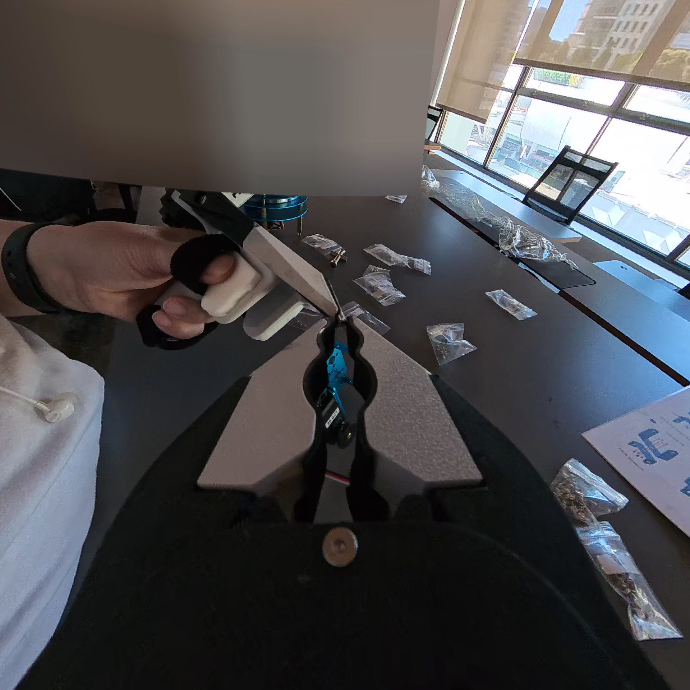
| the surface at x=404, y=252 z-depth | 47.5 centimetres |
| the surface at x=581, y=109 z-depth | 290.9 centimetres |
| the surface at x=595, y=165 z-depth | 203.8 centimetres |
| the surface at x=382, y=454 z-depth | 7.0 centimetres |
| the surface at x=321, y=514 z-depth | 19.5 centimetres |
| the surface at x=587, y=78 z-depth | 282.8 centimetres |
